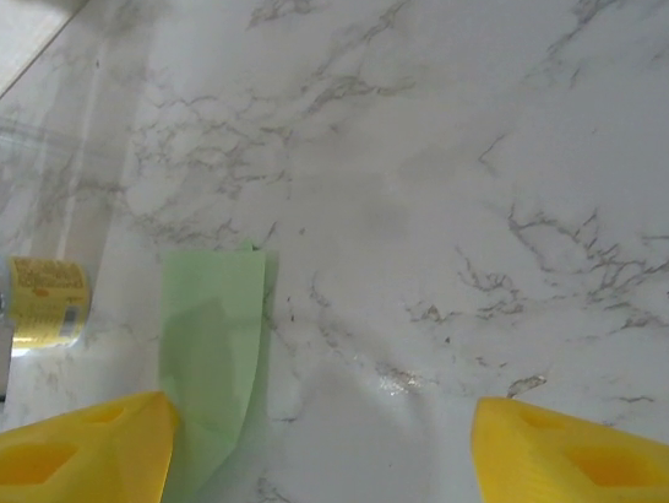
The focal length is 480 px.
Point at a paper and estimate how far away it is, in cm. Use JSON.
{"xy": [212, 328], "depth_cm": 28.7}
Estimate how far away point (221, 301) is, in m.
0.29
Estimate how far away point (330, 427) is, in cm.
22.1
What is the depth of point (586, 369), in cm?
15.7
